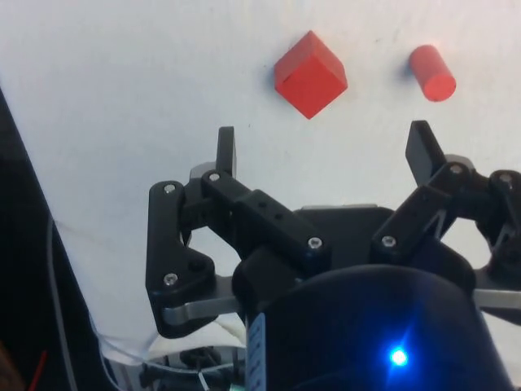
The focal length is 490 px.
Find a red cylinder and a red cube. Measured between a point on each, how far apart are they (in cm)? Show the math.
Red cylinder: pixel (435, 77), depth ≈ 44.3 cm
Red cube: pixel (310, 73), depth ≈ 45.1 cm
Difference across the image ≈ 11.0 cm
Depth difference = 45.1 − 44.3 = 0.8 cm
Total distance = √(difference across the image² + depth difference²) = √(11.0² + 0.8²) = 11.0 cm
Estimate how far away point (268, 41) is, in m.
0.484
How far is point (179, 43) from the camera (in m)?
0.487
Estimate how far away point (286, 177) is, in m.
0.595
